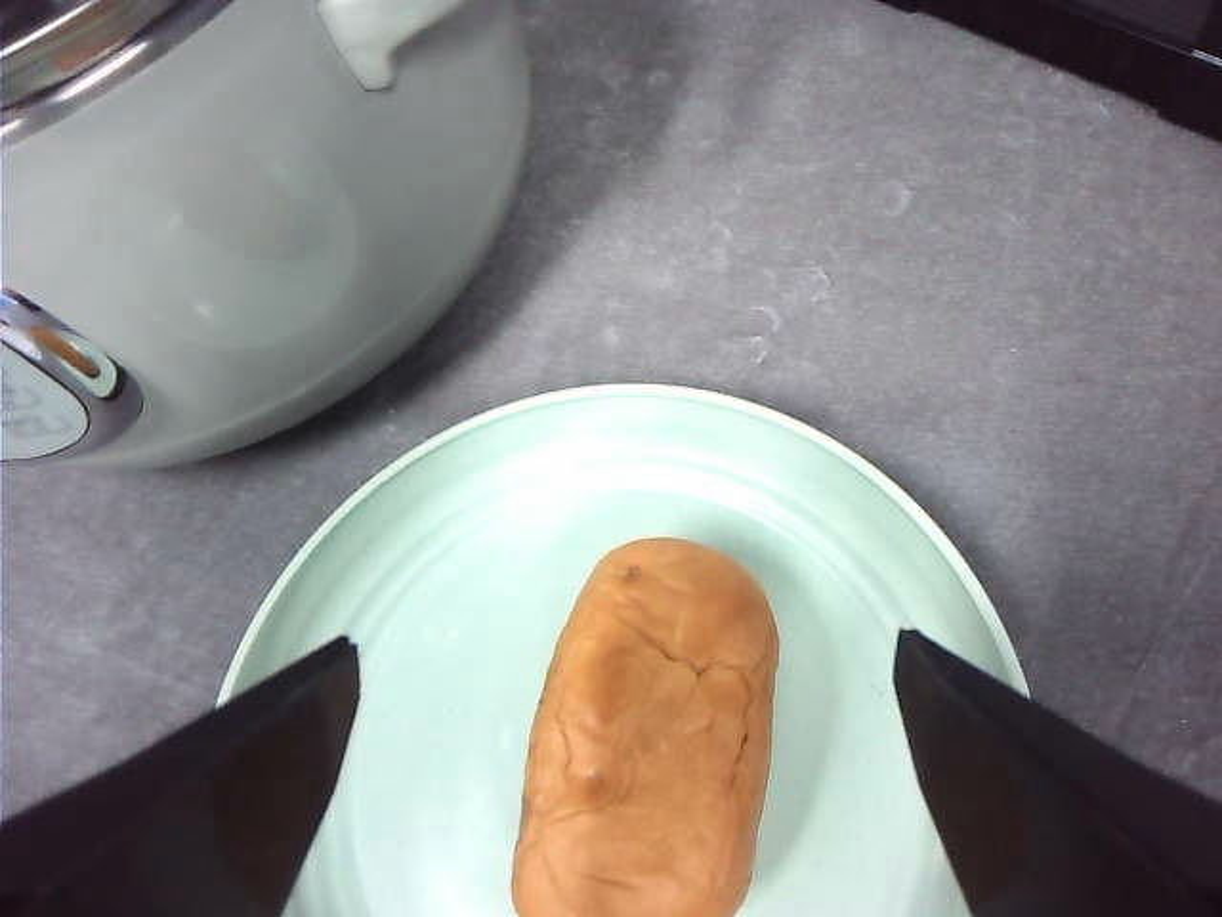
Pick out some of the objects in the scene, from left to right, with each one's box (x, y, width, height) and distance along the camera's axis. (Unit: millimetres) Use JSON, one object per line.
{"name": "light green plate", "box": [221, 386, 802, 531], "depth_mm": 253}
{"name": "brown bread roll", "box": [514, 539, 265, 378], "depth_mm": 172}

